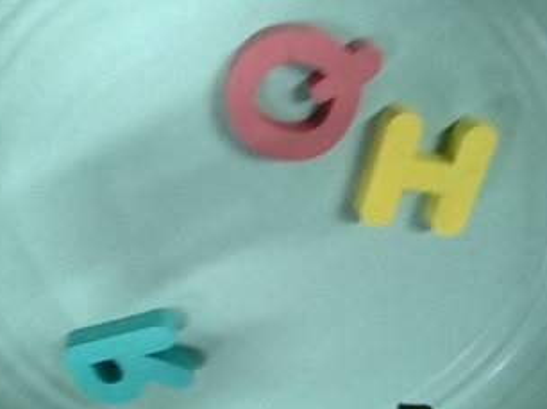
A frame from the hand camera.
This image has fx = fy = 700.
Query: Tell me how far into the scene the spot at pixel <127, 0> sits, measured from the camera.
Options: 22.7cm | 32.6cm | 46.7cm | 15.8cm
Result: 15.8cm
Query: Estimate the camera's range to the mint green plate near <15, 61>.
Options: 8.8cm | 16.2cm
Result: 16.2cm
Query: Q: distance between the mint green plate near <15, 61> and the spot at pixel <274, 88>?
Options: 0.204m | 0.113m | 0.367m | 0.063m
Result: 0.063m
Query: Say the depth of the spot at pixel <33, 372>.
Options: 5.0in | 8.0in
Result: 8.0in
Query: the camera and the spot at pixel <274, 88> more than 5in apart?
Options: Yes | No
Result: Yes
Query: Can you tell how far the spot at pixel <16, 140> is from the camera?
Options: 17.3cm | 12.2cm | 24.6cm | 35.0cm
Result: 17.3cm
